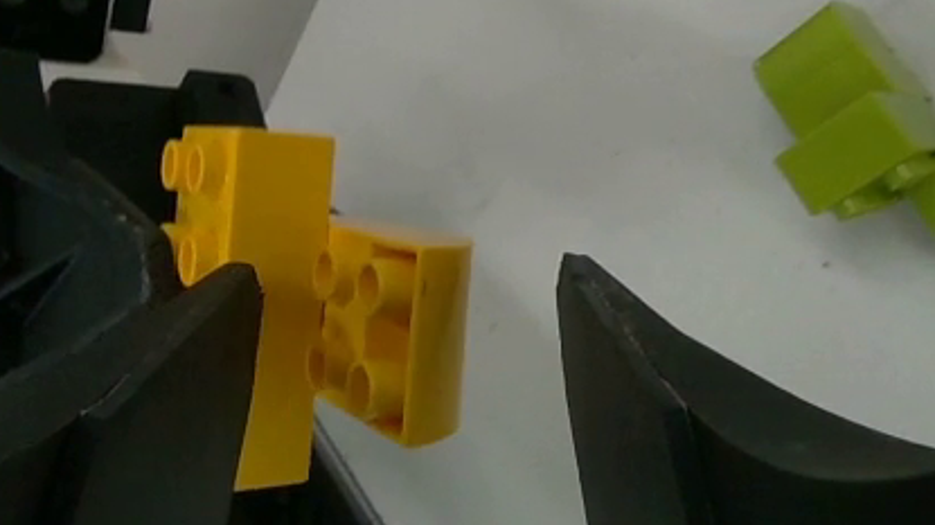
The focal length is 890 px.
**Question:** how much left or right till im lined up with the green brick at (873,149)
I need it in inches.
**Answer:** Approximately 4.6 in to the right.

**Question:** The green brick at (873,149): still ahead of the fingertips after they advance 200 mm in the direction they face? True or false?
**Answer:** False.

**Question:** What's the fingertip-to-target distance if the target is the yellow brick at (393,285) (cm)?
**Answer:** 0.8 cm from the fingertips.

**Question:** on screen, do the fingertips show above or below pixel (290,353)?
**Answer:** The fingertips appear above pixel (290,353) in the camera image.

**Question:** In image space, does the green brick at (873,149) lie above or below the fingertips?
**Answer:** The green brick at (873,149) appears above the fingertips in the camera image.

